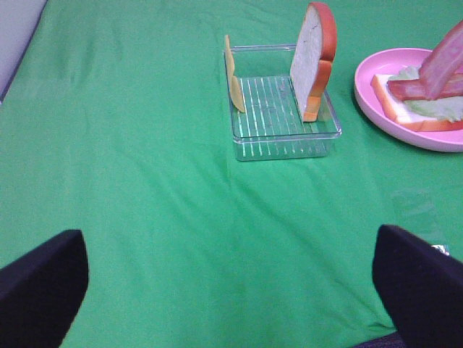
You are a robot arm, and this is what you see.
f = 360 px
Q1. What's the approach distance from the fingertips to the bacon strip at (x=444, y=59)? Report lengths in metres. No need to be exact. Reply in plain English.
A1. For the fingertips to be even with the bacon strip at (x=444, y=59), the arm must advance 0.35 m.

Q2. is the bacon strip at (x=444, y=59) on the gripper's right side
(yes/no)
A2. yes

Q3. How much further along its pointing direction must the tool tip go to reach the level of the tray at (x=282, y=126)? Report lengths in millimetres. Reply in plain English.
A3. The fingertips would draw even with the tray at (x=282, y=126) after a forward move of 382 mm.

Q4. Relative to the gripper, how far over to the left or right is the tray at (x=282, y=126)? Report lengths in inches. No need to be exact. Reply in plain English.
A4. The lateral shift required before the jaws line up with the tray at (x=282, y=126) is 3 in to the right.

